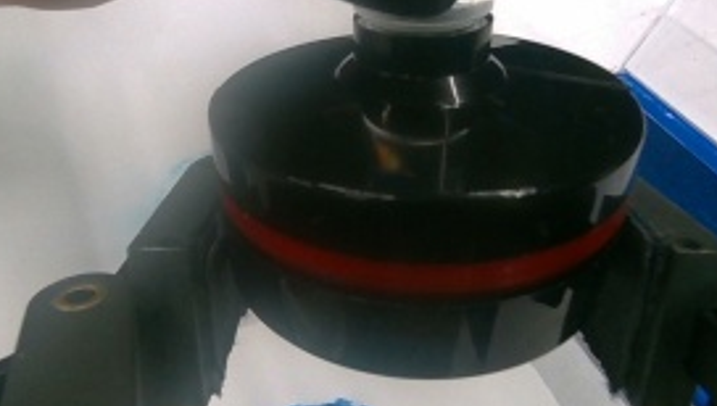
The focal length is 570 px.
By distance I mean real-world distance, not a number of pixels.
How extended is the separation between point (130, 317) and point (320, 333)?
25mm

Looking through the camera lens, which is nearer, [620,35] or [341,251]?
[341,251]

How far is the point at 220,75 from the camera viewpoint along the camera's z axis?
0.255m

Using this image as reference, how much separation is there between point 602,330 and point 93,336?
0.072 m

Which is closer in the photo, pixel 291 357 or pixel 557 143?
pixel 557 143

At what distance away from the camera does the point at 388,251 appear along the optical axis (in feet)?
0.226

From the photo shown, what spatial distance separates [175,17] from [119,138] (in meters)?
0.085

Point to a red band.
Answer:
(423, 275)

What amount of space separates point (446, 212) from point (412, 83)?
0.066ft

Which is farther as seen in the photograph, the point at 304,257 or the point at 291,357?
the point at 291,357

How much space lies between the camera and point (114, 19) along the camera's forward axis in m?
0.278

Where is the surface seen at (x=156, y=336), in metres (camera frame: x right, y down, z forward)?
(-0.026, 0.017, 0.075)

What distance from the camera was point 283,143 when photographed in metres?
0.074

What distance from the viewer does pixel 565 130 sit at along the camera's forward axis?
0.076 metres

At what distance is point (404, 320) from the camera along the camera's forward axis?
0.073 metres

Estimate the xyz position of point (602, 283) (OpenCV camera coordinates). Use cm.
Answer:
(3.6, 1.2, 8.6)

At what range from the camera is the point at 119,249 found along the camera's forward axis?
19.7 cm

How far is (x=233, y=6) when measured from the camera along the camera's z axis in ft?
0.950
